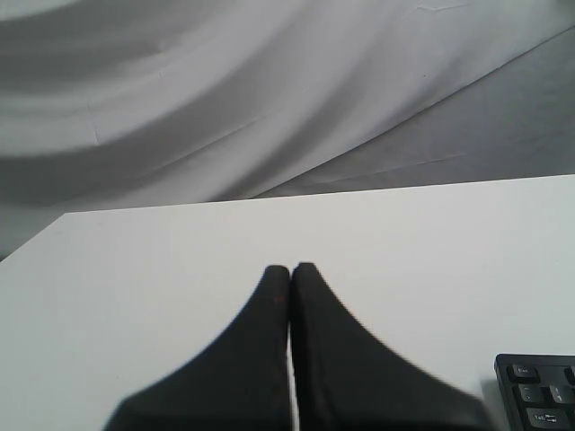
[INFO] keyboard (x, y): column 538, row 394
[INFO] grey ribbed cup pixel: Not in this picture
